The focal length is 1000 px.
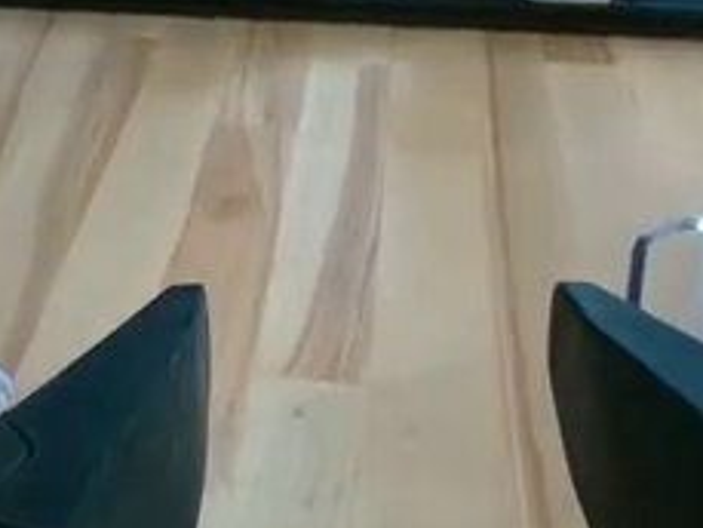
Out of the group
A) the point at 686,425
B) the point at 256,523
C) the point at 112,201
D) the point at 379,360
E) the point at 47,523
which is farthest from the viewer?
the point at 112,201

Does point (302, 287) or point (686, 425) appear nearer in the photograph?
point (686, 425)

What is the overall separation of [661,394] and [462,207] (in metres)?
0.359

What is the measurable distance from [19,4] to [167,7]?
8.9cm

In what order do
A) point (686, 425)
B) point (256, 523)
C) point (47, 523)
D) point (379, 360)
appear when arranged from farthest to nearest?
point (379, 360), point (256, 523), point (686, 425), point (47, 523)

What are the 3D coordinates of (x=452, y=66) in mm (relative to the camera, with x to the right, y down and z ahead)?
(54, -108, 536)

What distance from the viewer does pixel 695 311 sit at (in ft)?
1.300

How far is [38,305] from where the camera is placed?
388mm

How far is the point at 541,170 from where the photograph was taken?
468 millimetres

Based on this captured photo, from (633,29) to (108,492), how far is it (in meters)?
0.548

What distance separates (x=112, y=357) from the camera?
0.288ft

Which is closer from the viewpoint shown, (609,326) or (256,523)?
(609,326)

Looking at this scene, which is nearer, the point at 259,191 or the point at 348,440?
the point at 348,440

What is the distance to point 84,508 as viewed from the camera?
64 mm

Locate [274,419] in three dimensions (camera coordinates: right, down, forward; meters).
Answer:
(-0.027, 0.053, 0.351)

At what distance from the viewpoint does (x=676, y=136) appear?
49.1cm

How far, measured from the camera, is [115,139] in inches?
18.65

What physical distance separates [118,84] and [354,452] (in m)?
0.263

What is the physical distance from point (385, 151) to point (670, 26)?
205 millimetres

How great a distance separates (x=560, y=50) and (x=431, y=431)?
28.2cm

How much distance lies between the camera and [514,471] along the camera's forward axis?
33.8cm

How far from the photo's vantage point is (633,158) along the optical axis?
1.562 ft

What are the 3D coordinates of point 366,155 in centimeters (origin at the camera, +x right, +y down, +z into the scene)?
(0.7, -5.2, 47.2)
